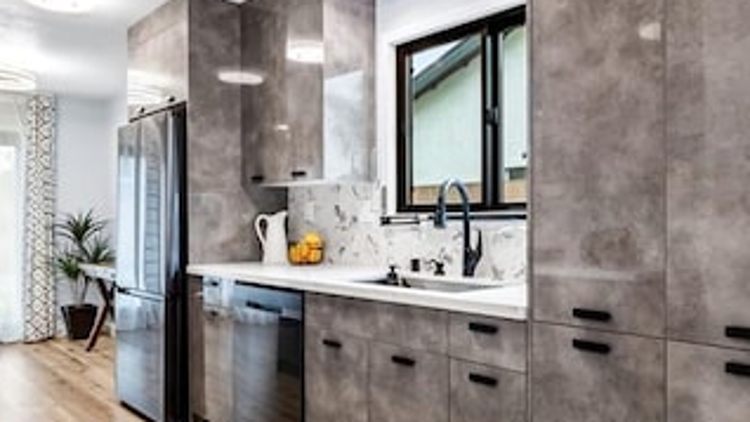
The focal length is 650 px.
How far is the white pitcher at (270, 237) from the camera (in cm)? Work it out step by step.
Endpoints: (270, 213), (270, 264)
Actual size ≈ 32.1 cm
Size in the image = 264 - 213 = 51 px
Depth = focal length × actual size / size in the image = 650 × 32.1 / 51 = 409.1 cm
